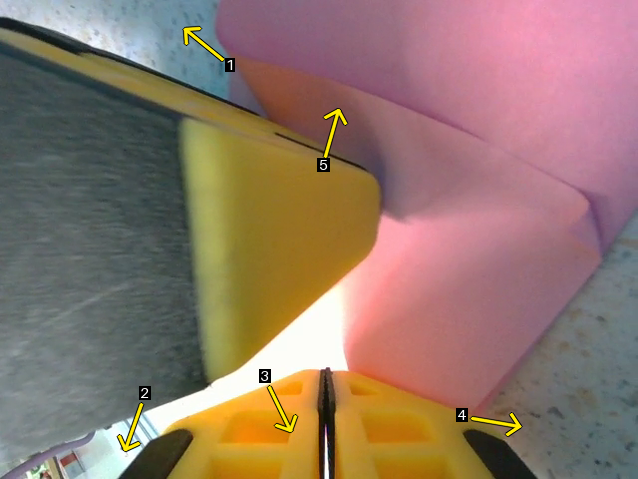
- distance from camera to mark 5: 8.4cm
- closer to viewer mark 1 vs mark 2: Mark 1
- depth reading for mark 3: 6.4cm
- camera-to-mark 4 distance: 7.5cm
